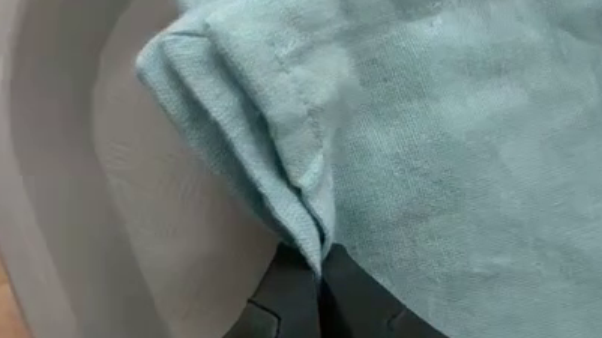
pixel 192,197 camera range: 12.0 centimetres
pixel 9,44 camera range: 10.5 centimetres
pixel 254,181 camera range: 10.1 centimetres
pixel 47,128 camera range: 11.1 centimetres
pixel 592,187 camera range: 12.8 centimetres
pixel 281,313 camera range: 7.1 centimetres
